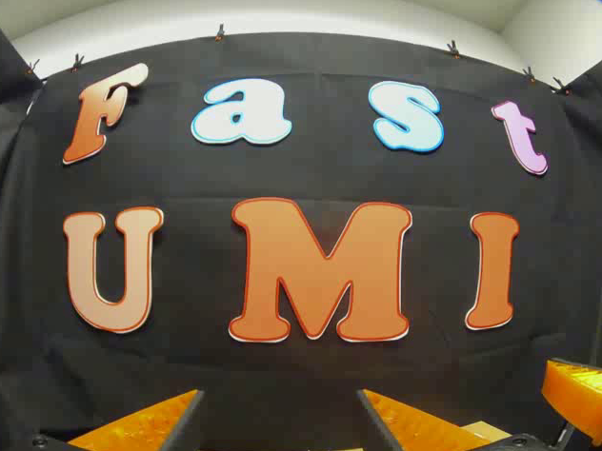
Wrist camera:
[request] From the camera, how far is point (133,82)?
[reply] around 625 mm
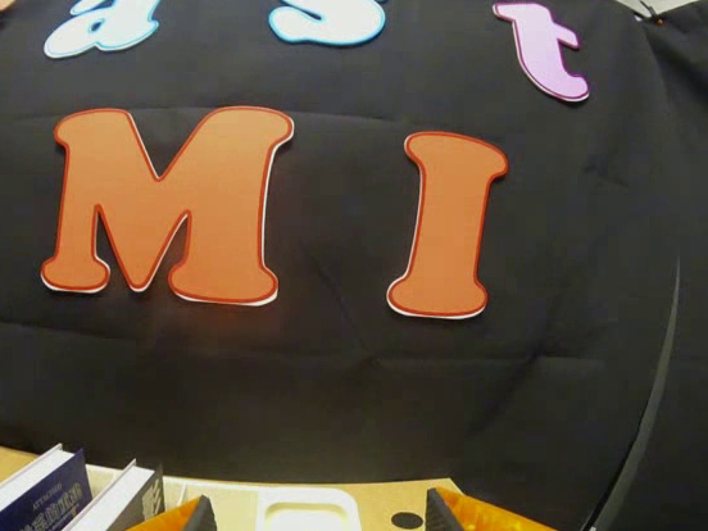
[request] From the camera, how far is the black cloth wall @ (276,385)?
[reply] around 557 mm
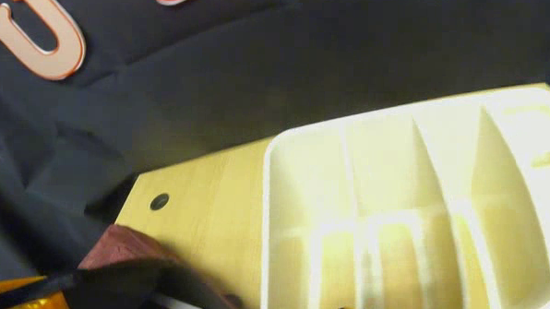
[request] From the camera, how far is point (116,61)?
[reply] around 463 mm
